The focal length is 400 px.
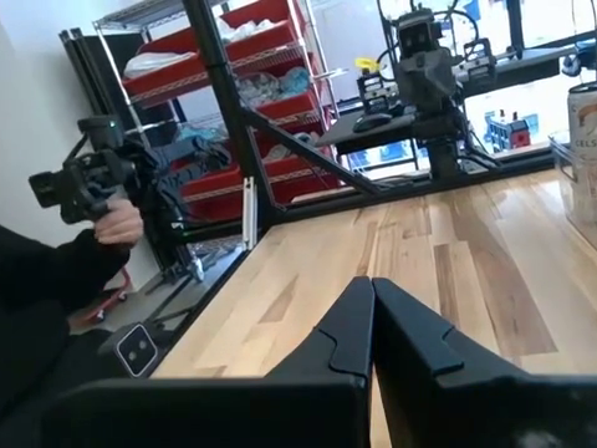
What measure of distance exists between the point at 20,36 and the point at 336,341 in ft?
8.845

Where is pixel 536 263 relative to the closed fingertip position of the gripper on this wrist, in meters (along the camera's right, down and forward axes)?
(0.236, 0.023, 0.301)

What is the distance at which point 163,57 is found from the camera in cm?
232.8

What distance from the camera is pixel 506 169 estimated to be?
65.0 cm

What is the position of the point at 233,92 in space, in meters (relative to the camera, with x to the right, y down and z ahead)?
(-0.118, -0.241, 0.752)

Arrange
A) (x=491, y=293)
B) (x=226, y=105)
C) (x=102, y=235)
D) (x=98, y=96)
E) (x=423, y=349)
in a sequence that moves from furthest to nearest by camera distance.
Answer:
(x=98, y=96) → (x=226, y=105) → (x=102, y=235) → (x=491, y=293) → (x=423, y=349)

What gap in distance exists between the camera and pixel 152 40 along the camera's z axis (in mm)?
2577

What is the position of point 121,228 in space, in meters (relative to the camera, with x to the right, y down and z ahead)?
(-0.278, 0.007, 0.663)

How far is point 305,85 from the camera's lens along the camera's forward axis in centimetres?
221.4

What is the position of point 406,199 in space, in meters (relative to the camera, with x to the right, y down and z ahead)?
(0.193, -0.043, 0.703)

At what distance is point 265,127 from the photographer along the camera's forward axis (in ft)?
2.450

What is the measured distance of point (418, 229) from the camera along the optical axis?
573mm

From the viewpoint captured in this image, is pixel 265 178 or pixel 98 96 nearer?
pixel 265 178

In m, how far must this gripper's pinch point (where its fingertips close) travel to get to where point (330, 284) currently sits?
0.405

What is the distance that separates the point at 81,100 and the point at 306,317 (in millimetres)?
2464

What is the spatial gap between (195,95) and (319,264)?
2.178 m

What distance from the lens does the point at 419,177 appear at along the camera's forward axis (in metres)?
0.731

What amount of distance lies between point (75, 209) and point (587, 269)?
2.211ft

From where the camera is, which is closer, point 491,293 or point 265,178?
point 491,293

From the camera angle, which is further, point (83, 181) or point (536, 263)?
point (83, 181)

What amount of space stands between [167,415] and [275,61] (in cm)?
238.0

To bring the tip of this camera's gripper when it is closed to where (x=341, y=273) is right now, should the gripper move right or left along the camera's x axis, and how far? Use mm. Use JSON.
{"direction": "right", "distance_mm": 37}

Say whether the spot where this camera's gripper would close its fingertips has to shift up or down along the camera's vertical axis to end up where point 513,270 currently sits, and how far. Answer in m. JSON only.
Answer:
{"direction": "down", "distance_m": 0.031}

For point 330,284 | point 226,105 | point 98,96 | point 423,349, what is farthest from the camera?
point 98,96

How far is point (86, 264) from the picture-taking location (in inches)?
26.85

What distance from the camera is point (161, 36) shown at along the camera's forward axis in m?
2.576

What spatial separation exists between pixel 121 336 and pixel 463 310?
0.355 metres
